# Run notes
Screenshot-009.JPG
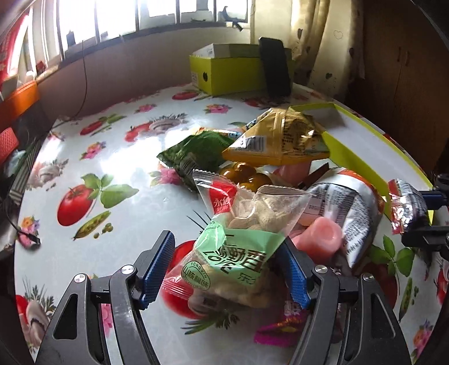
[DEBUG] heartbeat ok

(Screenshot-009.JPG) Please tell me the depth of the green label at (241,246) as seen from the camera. 91 mm
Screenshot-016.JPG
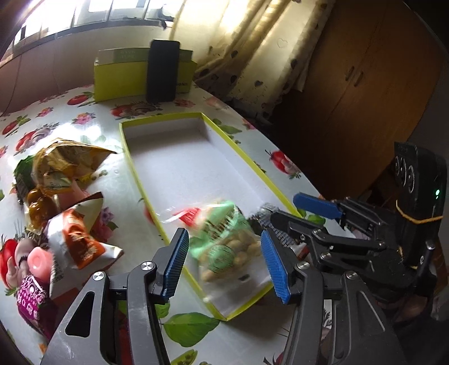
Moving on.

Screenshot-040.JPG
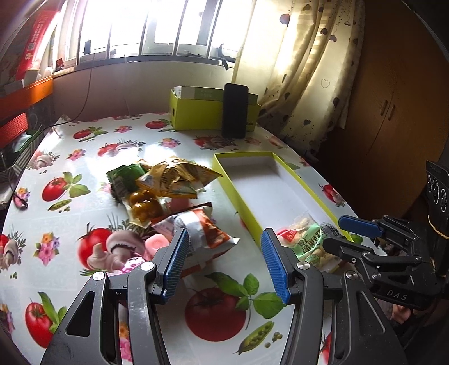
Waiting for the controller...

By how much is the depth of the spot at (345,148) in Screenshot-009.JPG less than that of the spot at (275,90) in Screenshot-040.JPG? 507 mm
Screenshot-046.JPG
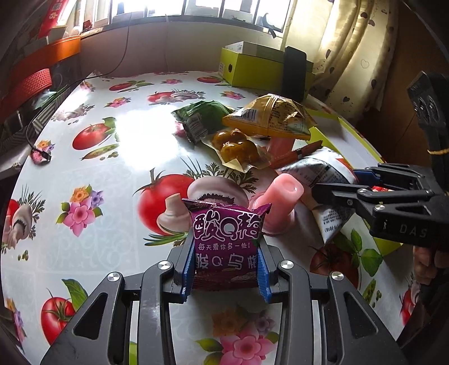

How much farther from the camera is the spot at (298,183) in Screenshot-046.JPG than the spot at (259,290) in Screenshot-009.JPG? 39 mm
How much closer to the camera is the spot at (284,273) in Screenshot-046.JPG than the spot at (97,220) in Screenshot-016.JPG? 80 mm
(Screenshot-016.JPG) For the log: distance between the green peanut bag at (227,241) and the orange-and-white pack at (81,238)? 118 mm
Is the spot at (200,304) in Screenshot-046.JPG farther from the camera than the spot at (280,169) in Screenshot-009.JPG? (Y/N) N
